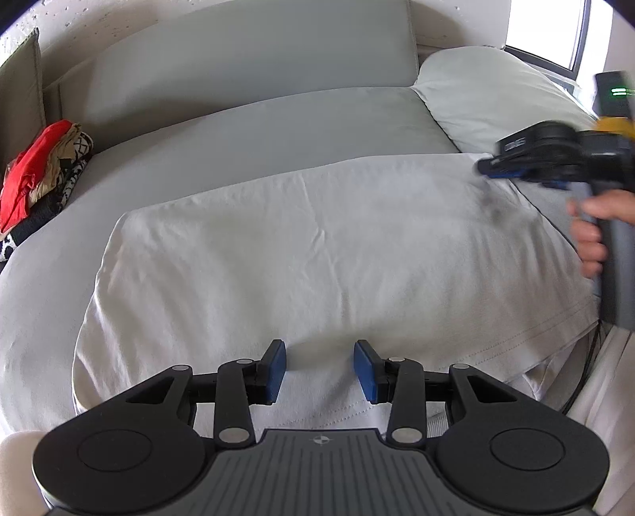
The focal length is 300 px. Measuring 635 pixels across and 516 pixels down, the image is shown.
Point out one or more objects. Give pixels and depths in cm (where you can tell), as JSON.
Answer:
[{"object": "pale cushion", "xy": [496, 91], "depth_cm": 33.5}, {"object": "dark cable", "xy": [587, 365]}, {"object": "grey sofa seat", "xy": [278, 127], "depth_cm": 37.2}, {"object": "white garment", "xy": [318, 246], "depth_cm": 22.1}]

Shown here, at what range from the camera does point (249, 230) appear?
0.239 metres

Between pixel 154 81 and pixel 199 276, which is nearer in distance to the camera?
pixel 199 276

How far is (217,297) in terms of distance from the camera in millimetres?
195

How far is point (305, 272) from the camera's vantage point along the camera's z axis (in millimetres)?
205

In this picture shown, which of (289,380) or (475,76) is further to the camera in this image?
(475,76)

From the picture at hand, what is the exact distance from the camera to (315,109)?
40.2 cm

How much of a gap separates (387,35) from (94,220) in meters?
0.597

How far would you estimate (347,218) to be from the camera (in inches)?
9.46

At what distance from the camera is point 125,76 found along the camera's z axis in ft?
1.341

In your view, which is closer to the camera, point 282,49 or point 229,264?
point 229,264

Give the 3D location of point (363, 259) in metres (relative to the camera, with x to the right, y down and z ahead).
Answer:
(0.028, -0.013, 0.209)

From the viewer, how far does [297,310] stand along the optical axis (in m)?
0.185

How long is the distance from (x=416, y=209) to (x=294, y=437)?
222 mm

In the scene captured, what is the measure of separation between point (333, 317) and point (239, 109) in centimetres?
43.0

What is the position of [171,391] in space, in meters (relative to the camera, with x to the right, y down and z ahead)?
(-0.044, 0.033, 0.074)

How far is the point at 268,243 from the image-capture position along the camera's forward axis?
22.8 cm

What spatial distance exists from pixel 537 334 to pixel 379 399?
13.3 centimetres
